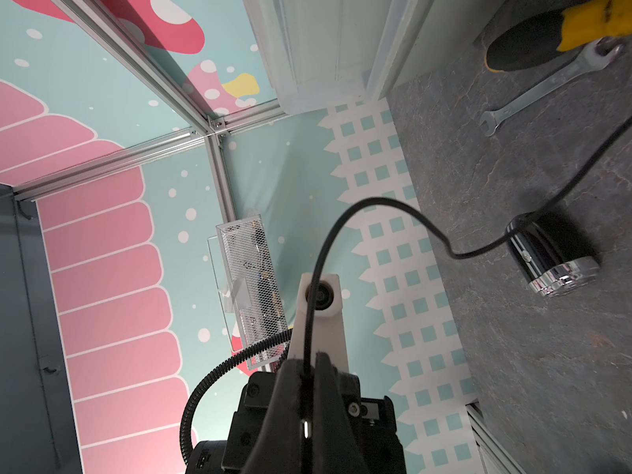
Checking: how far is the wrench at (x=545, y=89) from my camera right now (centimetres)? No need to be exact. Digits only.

22

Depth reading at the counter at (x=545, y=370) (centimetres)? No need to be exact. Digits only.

33

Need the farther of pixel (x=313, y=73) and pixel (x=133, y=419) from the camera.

pixel (x=133, y=419)

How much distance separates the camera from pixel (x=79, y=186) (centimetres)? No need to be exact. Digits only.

68

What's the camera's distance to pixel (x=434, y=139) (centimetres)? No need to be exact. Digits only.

43

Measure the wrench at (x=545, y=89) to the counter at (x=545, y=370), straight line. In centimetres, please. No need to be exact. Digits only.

29

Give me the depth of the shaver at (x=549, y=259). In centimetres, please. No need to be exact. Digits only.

24

